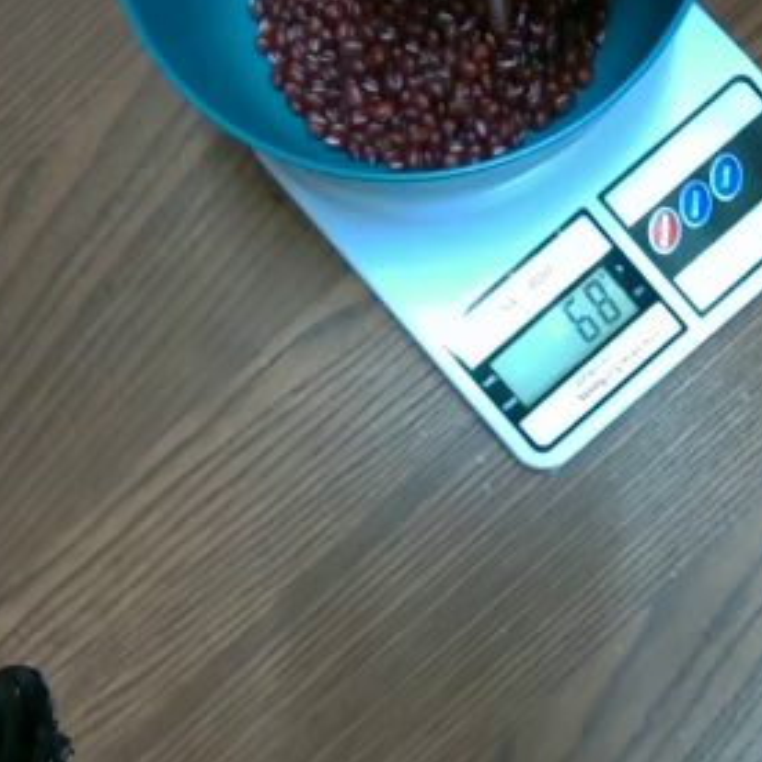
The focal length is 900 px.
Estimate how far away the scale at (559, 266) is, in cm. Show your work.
Physical size ≈ 15.3 cm
Opposite edges: (403, 322), (734, 38)
Size in pixels = √((734 - 403)² + (322 - 38)²) = 436 px
Depth = focal length · physical size / size in pixels = 900 · 15.3 / 436 = 31.6 cm
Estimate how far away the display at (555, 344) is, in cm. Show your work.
Physical size ≈ 5.2 cm
Opposite edges: (509, 385), (621, 287)
Size in pixels = √((621 - 509)² + (385 - 287)²) = 149 px
Depth = focal length · physical size / size in pixels = 900 · 5.2 / 149 = 31.4 cm
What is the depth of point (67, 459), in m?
0.336
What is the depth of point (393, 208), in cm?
31.2
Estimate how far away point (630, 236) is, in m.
0.313
